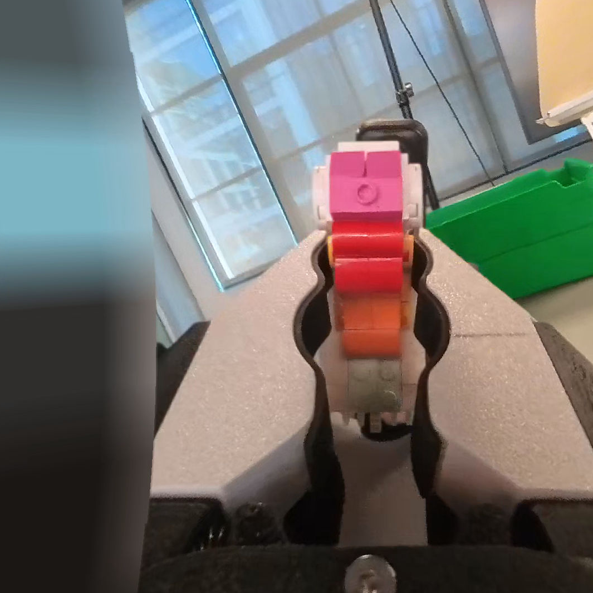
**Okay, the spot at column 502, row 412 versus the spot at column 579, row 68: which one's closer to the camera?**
spot at column 502, row 412

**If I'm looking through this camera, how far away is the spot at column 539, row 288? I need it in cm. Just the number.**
41.6

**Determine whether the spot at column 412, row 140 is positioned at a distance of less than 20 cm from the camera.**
no

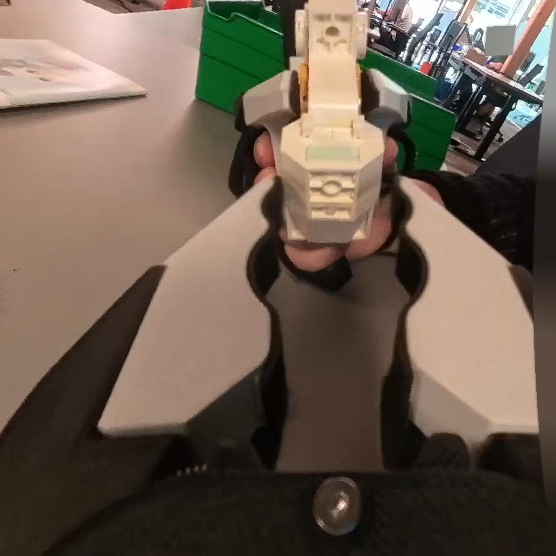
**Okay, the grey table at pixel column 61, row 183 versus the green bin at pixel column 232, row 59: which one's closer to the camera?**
grey table

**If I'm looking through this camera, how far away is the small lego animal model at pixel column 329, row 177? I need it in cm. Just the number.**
11.7

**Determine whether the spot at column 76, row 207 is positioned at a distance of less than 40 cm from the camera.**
yes

